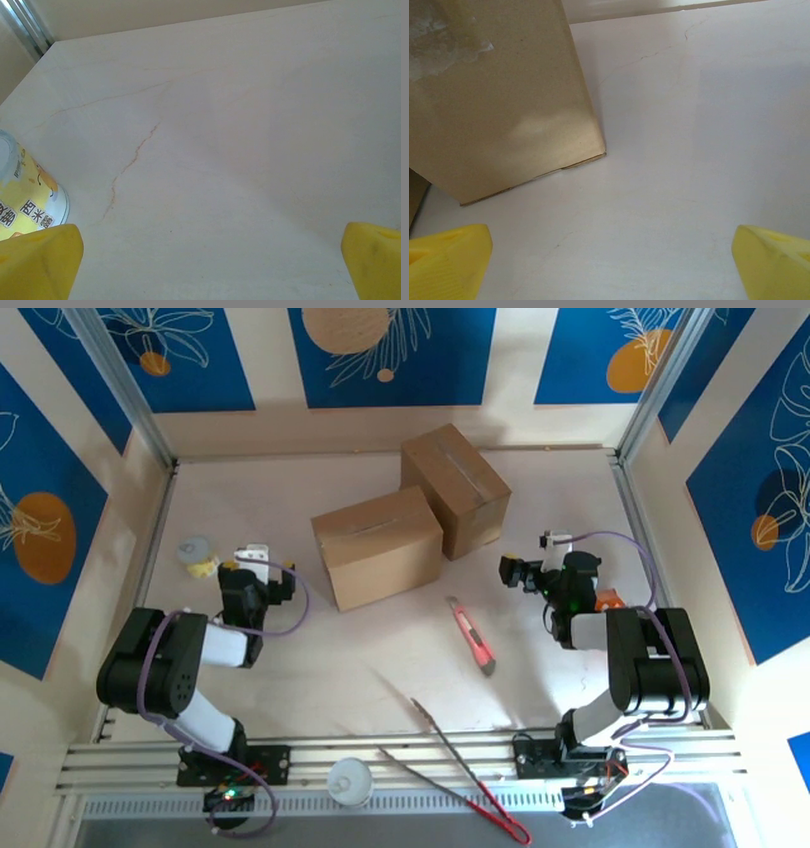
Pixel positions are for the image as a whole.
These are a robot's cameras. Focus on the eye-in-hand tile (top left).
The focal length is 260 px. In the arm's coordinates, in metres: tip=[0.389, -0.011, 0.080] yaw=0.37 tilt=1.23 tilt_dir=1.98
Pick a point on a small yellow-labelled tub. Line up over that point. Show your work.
Small yellow-labelled tub: at (23, 200)
Spot straight below the gripper: (227, 291)
Error right in the picture ≈ -0.115 m
Error up in the picture ≈ 0.043 m
Picture right, in the arm's axes = (cos(yaw), sin(yaw)) = (cos(0.37), sin(0.37)) = (0.932, 0.362)
Picture up, in the arm's axes = (-sin(yaw), cos(yaw)) = (-0.362, 0.932)
Move = error right × picture right + error up × picture up = -0.115 × (0.932, 0.362) + 0.043 × (-0.362, 0.932) = (-0.123, -0.002) m
Goal = tip + move = (0.389, -0.011) + (-0.123, -0.002) = (0.266, -0.013) m
Length of the move = √((-0.123)² + (-0.002)²) = 0.123 m
Already lined up (within 0.02 m)? 0.123 ≥ 0.02, so no
